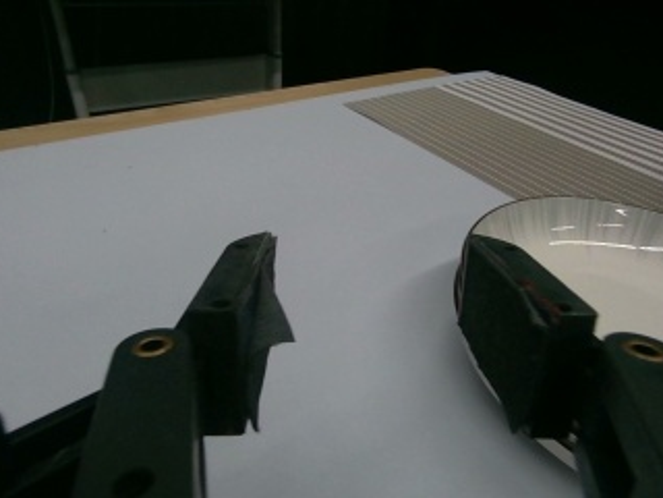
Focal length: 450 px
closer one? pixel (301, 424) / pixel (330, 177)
pixel (301, 424)
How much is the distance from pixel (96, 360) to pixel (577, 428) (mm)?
204
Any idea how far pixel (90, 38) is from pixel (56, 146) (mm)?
1312
